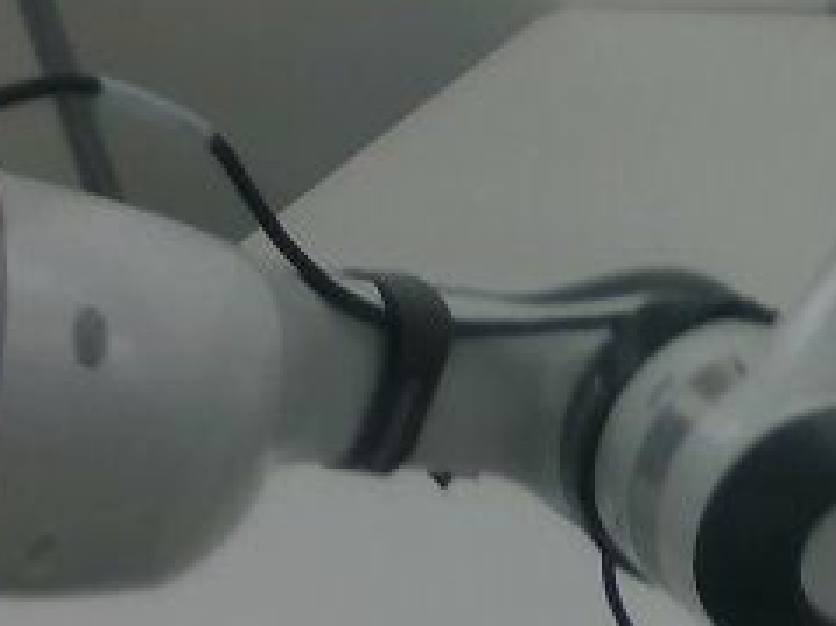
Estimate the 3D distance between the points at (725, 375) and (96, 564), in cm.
20.8
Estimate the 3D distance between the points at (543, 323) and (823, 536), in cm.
14.0
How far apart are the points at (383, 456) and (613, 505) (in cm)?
7.8
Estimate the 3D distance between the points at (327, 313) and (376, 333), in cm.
2.2
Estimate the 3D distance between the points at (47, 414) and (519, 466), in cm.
23.8
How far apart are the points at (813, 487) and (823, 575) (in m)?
0.028
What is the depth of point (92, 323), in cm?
51.0
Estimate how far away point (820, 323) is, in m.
0.643
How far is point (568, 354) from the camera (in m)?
0.709
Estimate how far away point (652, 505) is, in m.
0.652
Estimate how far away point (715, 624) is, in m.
0.646
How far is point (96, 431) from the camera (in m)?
0.510
